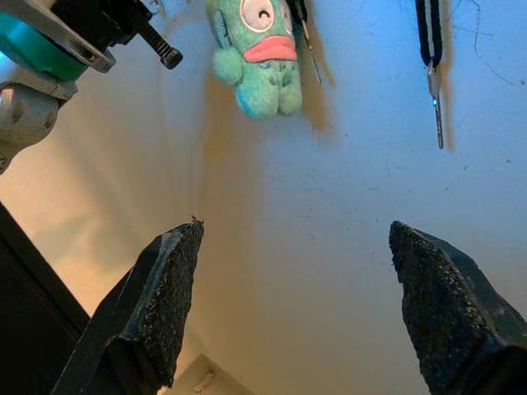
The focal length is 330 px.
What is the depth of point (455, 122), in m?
0.185
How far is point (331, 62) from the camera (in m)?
0.224
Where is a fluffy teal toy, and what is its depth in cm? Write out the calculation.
Location: (255, 57)
Edges: (212, 62), (296, 53)
Size in the image = sqrt((296 - 212)**2 + (62 - 53)**2) = 84 px
True size ~ 5.6 cm
Distance = focal length * true size / size in the image = 330 * 5.6 / 84 = 22.0 cm
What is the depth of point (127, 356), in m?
0.067
